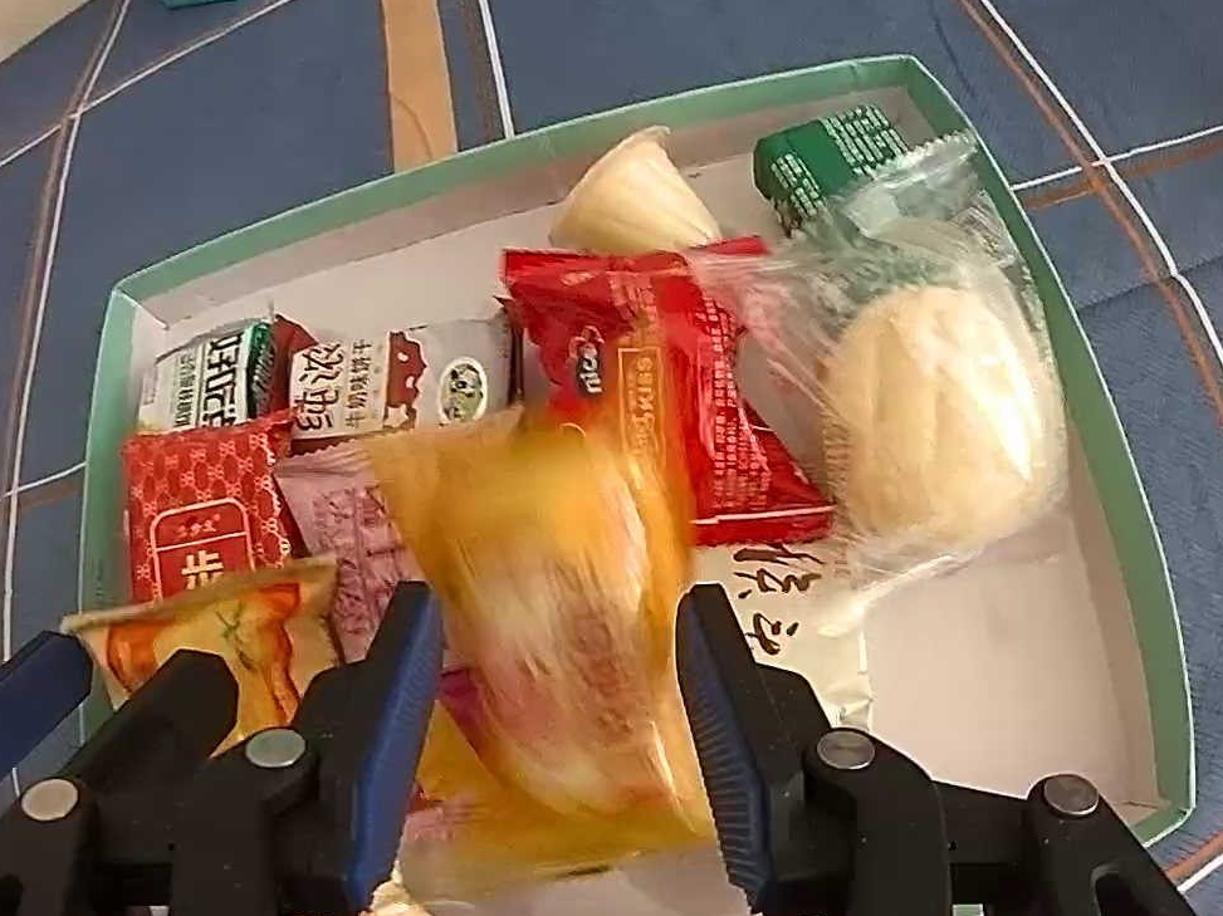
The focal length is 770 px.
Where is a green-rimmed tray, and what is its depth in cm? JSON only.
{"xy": [1013, 667], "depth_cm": 16.2}
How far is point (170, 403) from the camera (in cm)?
22.5
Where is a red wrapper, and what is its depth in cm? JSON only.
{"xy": [204, 514], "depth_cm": 19.0}
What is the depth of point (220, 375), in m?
0.223
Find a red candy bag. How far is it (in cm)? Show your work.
Pixel: (595, 316)
Endpoints: (594, 256), (731, 541)
Size in the image = sqrt((731 - 594)^2 + (541 - 256)^2) = 316 px
Physical size ≈ 7.5 cm
Distance from the camera = focal length * physical size / size in the image = 770 * 7.5 / 316 = 18.3 cm
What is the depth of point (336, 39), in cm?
31.9
